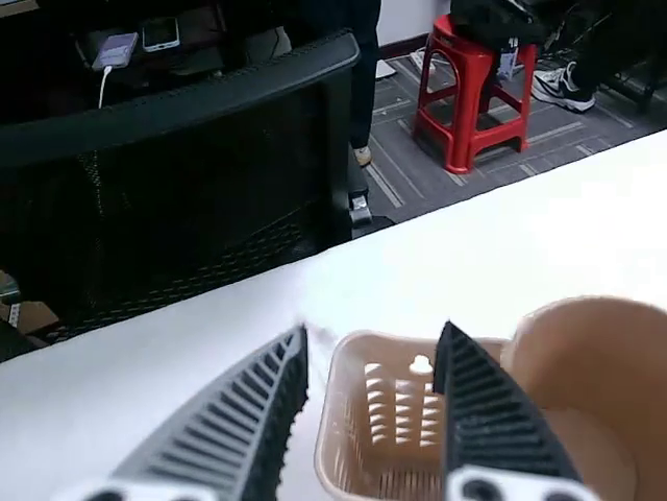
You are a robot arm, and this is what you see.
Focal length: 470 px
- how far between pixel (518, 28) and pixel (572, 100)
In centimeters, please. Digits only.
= 53.9
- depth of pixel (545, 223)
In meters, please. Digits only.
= 0.409
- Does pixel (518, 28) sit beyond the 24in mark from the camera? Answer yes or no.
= Yes
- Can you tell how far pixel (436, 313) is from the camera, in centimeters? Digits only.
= 36.6
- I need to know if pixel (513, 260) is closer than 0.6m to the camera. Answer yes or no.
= Yes
